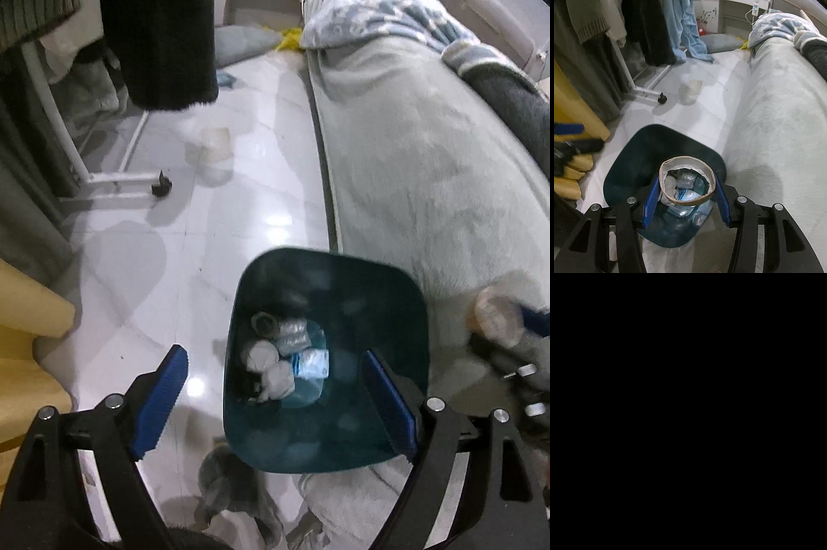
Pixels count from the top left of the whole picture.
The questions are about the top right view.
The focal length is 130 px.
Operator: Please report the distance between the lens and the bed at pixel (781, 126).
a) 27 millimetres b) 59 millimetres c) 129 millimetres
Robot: c
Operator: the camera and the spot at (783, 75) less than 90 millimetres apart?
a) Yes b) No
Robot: b
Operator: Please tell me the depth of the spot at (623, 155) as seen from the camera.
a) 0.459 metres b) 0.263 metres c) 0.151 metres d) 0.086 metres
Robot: b
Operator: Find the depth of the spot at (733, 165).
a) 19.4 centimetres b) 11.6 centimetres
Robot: a
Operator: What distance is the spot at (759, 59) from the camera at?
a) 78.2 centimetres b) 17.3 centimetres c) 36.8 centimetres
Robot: c
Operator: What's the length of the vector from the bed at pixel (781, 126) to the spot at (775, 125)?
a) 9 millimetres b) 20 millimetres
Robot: a
